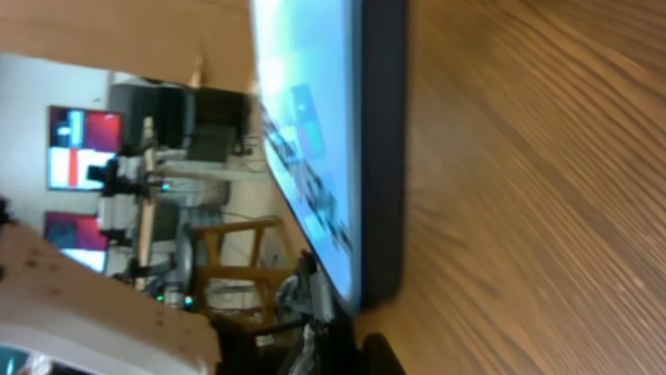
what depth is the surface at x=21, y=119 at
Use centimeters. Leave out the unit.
346.7
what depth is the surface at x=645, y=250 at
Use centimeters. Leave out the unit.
23.8
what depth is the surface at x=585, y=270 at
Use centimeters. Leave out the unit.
26.8
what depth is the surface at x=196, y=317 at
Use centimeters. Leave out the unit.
42.9
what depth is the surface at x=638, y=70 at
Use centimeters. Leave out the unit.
24.7
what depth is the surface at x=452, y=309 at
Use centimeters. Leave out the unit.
37.0
